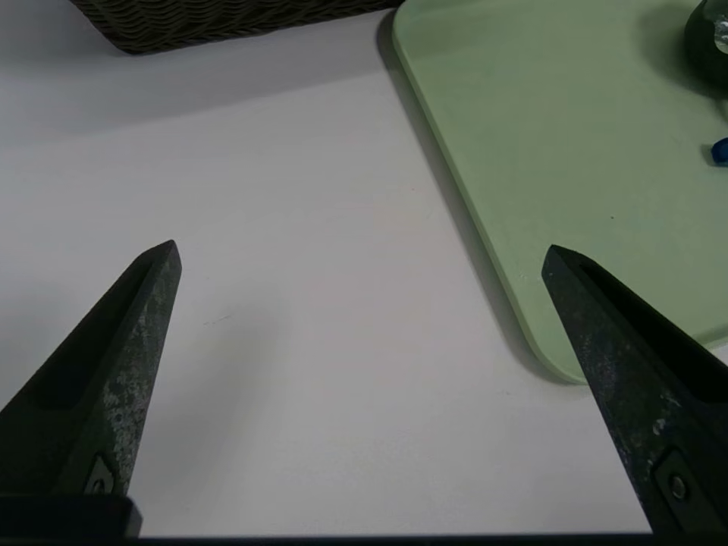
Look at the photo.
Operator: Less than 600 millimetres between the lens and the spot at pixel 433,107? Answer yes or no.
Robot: yes
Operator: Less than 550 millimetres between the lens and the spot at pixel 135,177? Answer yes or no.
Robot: yes
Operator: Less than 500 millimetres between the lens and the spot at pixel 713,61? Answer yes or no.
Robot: yes
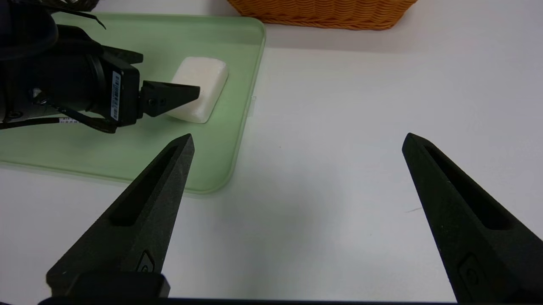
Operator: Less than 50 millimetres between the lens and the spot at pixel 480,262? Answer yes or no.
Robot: no
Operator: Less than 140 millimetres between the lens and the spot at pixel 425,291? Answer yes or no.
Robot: no
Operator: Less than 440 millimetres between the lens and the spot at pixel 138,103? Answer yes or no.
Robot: yes
